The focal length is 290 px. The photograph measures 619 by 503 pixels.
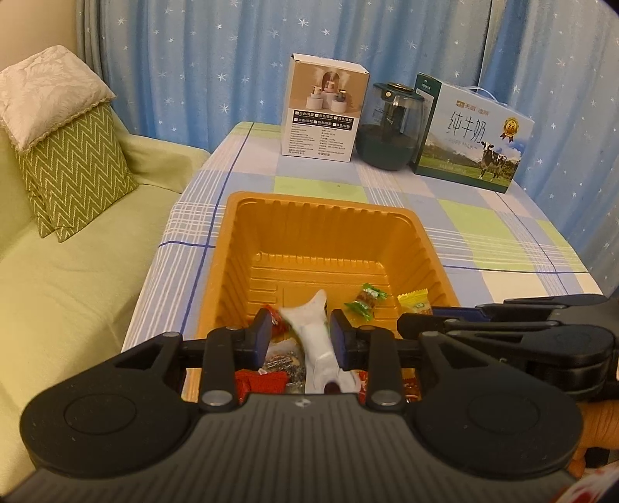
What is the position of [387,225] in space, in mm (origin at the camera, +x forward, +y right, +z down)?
(319, 98, -22)

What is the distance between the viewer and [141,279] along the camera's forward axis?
2.218 ft

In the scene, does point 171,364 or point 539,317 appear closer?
point 171,364

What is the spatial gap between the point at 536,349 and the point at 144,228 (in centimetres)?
93.2

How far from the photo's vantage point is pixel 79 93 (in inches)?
24.59

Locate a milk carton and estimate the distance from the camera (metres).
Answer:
[472, 139], 0.493 metres

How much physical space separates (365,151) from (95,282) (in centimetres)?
74.0

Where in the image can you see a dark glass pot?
(391,128)

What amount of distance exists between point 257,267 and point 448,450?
0.924 feet

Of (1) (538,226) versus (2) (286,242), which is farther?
(1) (538,226)

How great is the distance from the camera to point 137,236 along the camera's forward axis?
2.537 ft

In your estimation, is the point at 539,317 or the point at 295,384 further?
the point at 295,384

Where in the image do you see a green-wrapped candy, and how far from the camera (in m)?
(366,300), 0.279 m

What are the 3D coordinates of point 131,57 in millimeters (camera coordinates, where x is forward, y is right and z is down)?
(812, -675, -743)

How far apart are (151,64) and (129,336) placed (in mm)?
1032

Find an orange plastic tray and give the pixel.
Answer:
(321, 201)

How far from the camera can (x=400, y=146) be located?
0.502 meters

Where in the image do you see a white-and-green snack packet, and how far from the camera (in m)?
(315,329), 0.225 m

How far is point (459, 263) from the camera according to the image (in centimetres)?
36.2

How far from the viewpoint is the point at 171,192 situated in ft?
3.087

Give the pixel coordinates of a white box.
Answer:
[325,112]

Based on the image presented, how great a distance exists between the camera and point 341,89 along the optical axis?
1.456ft

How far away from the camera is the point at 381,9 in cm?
55.3
